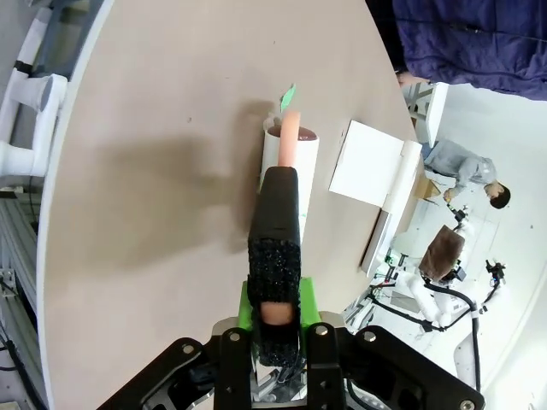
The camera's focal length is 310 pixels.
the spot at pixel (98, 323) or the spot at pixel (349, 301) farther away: the spot at pixel (349, 301)
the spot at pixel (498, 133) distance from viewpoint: 125.4 in
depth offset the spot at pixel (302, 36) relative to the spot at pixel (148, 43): 4.1 in
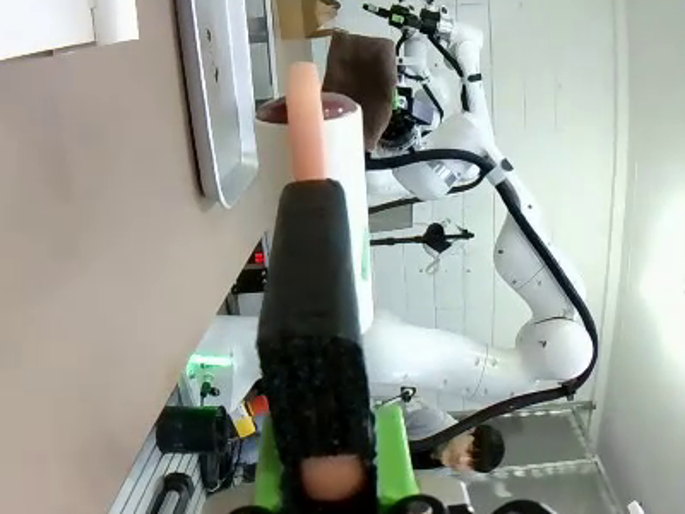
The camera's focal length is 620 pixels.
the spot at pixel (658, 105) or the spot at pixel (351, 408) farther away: the spot at pixel (658, 105)
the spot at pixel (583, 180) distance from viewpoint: 152.9 in
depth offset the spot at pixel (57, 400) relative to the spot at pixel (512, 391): -25.9 in
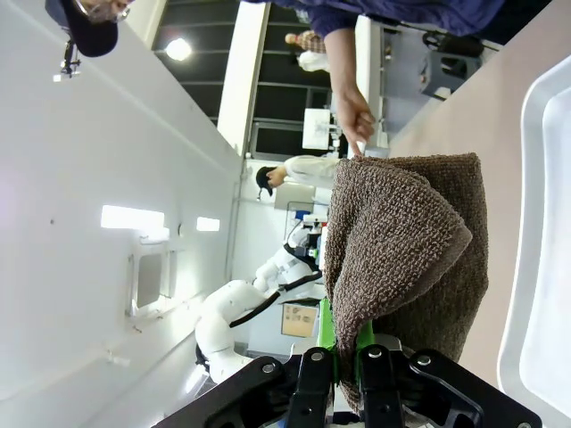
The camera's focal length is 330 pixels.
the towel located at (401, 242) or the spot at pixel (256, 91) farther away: the spot at pixel (256, 91)
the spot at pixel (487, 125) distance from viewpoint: 16.2 in
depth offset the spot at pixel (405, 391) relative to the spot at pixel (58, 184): -61.9 in
